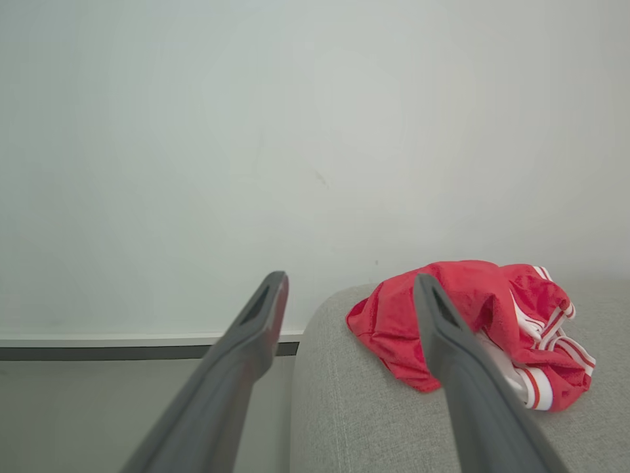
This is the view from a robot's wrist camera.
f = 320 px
Question: Depth of pixel (20,335) from the viewer?
Answer: about 72.6 cm

Question: Which is the more faraway one, pixel (161,311) or pixel (275,57)?
Answer: pixel (161,311)

Question: am i right that pixel (546,379) is further from camera than pixel (449,250)
Yes or no?
Answer: no

Question: For this photo, is pixel (530,92) or pixel (338,394) closer to the camera?
Answer: pixel (338,394)

Question: Pixel (546,379) is how far from pixel (530,92)?
Answer: about 55.6 cm

